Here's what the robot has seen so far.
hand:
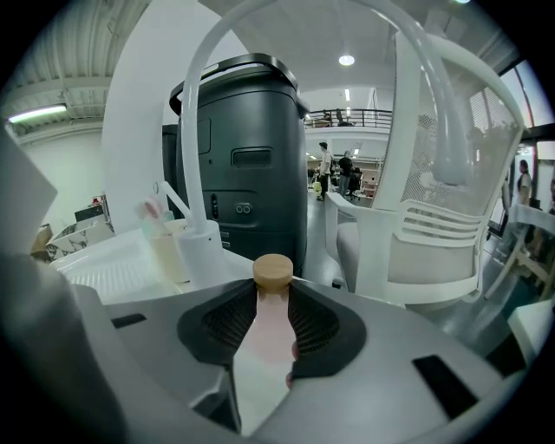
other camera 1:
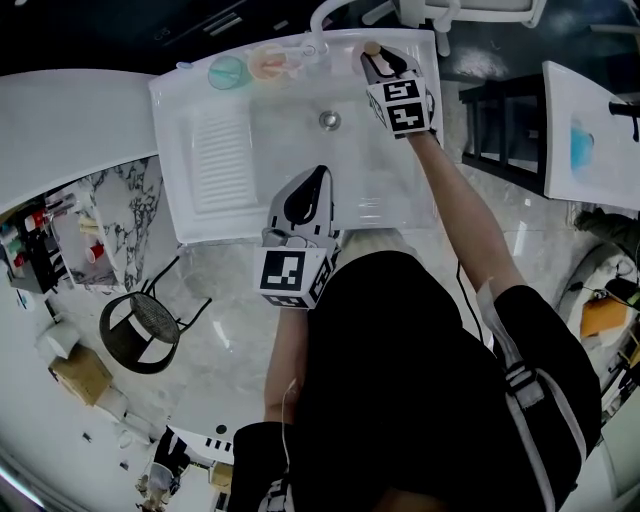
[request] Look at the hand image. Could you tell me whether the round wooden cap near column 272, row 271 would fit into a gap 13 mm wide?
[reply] nope
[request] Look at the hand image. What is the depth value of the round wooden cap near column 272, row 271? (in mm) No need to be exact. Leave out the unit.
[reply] 101
